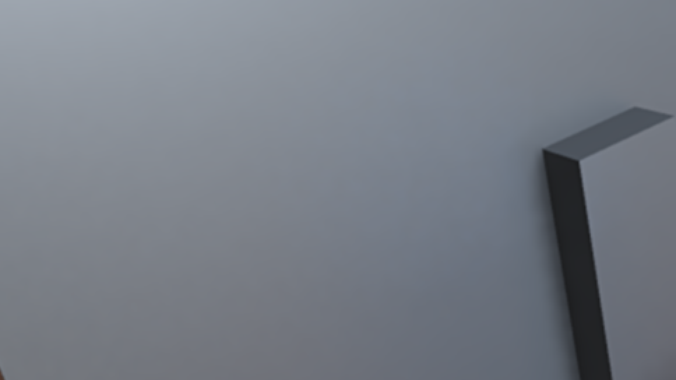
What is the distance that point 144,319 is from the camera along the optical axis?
392 millimetres

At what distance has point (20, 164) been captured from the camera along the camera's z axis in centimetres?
35.7

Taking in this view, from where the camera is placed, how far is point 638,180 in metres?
0.458

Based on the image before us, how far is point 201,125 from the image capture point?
1.261ft

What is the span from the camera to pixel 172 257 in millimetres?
391

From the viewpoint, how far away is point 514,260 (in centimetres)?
47.0

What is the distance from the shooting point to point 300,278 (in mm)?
420

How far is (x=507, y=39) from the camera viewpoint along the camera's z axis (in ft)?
1.443
